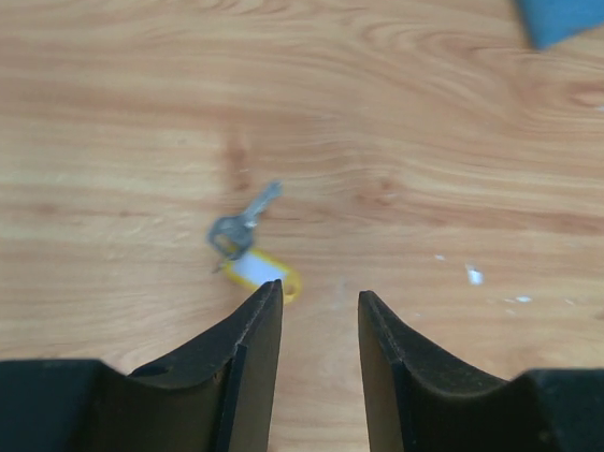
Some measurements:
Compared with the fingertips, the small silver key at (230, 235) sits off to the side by 5.2 cm left.
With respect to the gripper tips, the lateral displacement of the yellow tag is 3.8 cm left.
